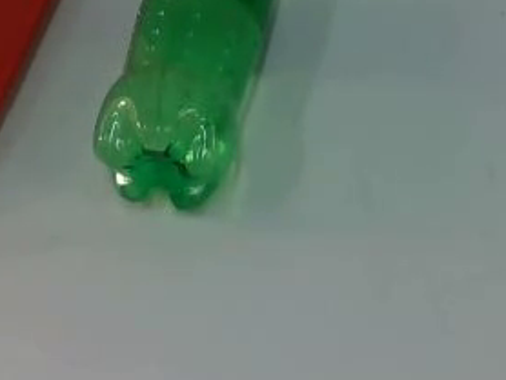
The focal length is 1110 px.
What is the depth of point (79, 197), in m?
0.516
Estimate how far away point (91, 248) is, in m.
0.497
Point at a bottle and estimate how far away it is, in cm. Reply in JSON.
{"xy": [170, 115], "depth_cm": 48.3}
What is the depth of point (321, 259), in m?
0.488
